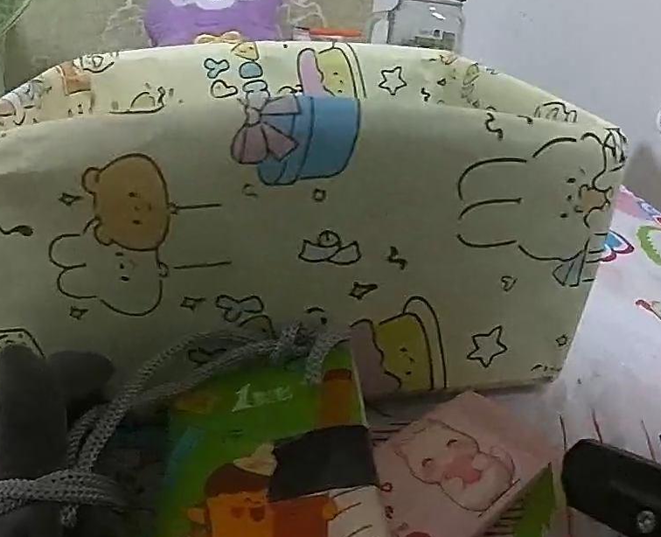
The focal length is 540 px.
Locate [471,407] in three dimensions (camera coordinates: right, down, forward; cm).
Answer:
(4.6, 4.4, 16.5)

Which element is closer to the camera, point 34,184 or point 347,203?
point 34,184

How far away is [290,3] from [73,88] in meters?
0.447

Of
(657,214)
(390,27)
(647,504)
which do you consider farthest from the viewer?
(390,27)

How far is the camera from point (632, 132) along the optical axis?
76.2 cm

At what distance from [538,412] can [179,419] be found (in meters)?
0.122

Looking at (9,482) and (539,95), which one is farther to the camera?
(539,95)

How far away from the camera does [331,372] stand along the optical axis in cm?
13.9

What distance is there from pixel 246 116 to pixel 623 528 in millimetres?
126

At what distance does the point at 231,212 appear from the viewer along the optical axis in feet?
0.416

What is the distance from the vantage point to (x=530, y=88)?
0.612 feet

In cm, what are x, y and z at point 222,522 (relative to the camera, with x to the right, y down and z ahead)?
(-2.4, 5.3, 10.4)

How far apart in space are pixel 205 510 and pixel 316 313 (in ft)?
0.203

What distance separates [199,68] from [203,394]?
0.567ft

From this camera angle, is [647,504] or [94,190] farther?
[94,190]

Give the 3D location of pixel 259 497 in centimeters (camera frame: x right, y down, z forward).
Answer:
(-1.6, 4.9, 10.9)

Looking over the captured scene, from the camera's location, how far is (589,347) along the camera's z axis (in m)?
0.212

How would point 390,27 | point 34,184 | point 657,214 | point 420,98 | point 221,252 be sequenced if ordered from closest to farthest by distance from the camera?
point 34,184 → point 221,252 → point 420,98 → point 657,214 → point 390,27

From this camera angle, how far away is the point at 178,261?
0.131 metres

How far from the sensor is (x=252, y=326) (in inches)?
5.78

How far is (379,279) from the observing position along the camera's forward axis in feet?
0.482

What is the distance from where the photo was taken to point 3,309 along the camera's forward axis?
0.125m

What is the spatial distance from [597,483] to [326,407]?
0.071 m
